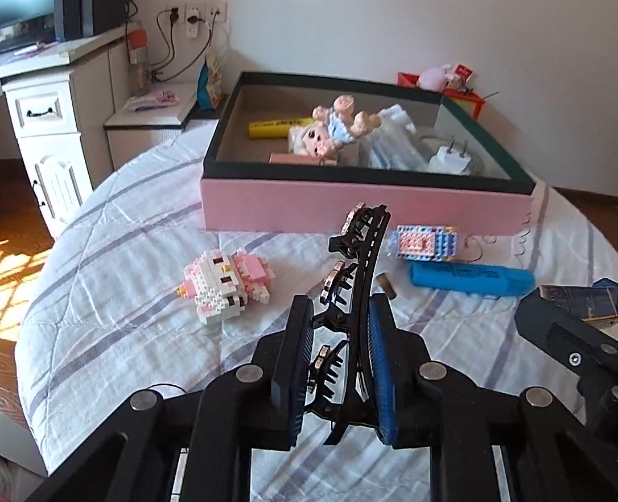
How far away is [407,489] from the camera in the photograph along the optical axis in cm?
13.7

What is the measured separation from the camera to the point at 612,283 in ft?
0.48

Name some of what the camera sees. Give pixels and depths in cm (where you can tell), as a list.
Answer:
- long black hair clip (364, 251): 12.7 cm
- white desk (31, 80)
- pink box (306, 207): 25.7 cm

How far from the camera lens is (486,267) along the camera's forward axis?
24.3 cm

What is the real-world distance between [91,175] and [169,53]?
59.1 centimetres

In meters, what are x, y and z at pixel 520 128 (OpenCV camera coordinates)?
(1.093, -0.613, 1.491)

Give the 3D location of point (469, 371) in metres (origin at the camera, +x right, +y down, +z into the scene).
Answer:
(0.096, 0.077, 0.190)

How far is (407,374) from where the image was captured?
0.08 m

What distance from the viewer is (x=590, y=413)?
0.233 feet

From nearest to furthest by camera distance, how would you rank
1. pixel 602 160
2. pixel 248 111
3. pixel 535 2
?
pixel 248 111 → pixel 535 2 → pixel 602 160

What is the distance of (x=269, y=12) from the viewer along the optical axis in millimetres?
1113

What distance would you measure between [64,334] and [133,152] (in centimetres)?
108.8

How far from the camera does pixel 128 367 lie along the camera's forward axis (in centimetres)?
17.0

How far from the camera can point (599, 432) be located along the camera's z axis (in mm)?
62

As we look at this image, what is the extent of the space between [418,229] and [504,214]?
106 millimetres

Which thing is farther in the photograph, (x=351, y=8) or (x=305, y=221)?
(x=351, y=8)

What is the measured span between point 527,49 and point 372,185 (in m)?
1.62

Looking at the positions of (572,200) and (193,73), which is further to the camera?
(572,200)
